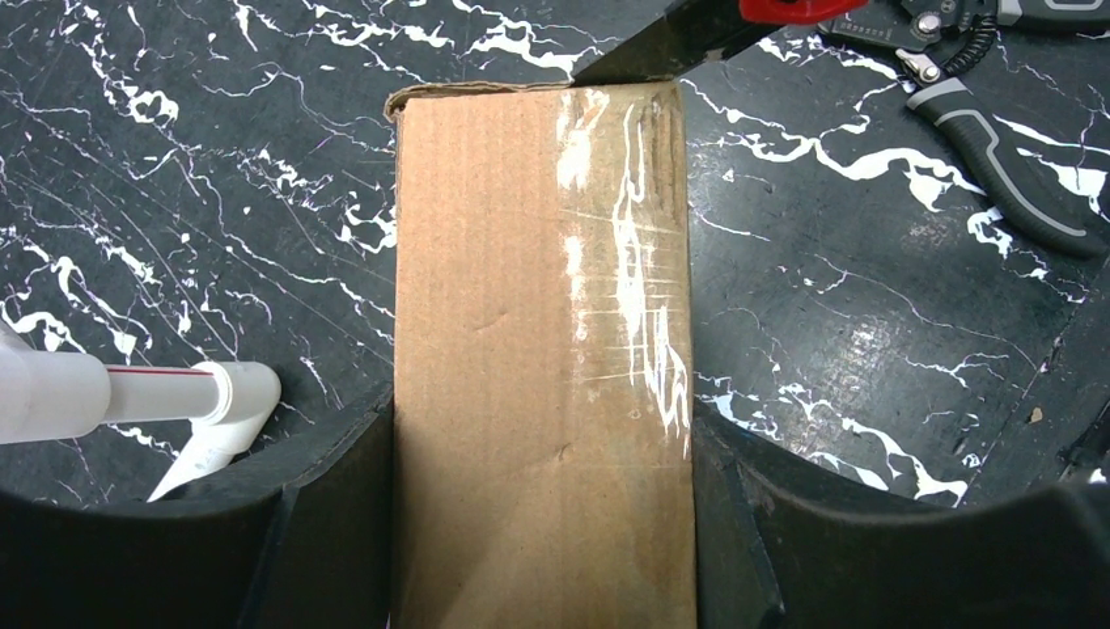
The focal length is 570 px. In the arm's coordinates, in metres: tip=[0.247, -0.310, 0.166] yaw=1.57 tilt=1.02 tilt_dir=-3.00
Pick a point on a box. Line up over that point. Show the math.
Box: pixel (545, 492)
Going straight down, the gripper lands at: (535, 387)
Gap right in the picture ≈ 0.011 m
Gap up in the picture ≈ -0.020 m
Picture right, in the arm's axes = (cos(yaw), sin(yaw)) = (cos(1.57), sin(1.57)) = (0.001, 1.000)
Picture up, in the arm's axes = (-sin(yaw), cos(yaw)) = (-1.000, 0.001)
Move = gap right × picture right + gap up × picture up = 0.011 × (0.001, 1.000) + (-0.020) × (-1.000, 0.001) = (0.020, 0.011) m
Goal = tip + move = (0.247, -0.310) + (0.020, 0.011) = (0.267, -0.299) m
Length of the move = √(0.020² + 0.011²) = 0.023 m
Lined up before the move (within 0.02 m)? 0.023 ≥ 0.02, so no
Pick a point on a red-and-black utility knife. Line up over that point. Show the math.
Red-and-black utility knife: pixel (707, 29)
Going straight down, the gripper lands at: (535, 387)
Gap right in the picture ≈ 0.044 m
Gap up in the picture ≈ 0.063 m
Picture right, in the arm's axes = (cos(yaw), sin(yaw)) = (cos(1.57), sin(1.57)) = (0.001, 1.000)
Picture up, in the arm's axes = (-sin(yaw), cos(yaw)) = (-1.000, 0.001)
Move = gap right × picture right + gap up × picture up = 0.044 × (0.001, 1.000) + 0.063 × (-1.000, 0.001) = (-0.063, 0.044) m
Goal = tip + move = (0.247, -0.310) + (-0.063, 0.044) = (0.184, -0.266) m
Length of the move = √((-0.063)² + 0.044²) = 0.077 m
Lined up before the move (within 0.02 m)? 0.077 ≥ 0.02, so no
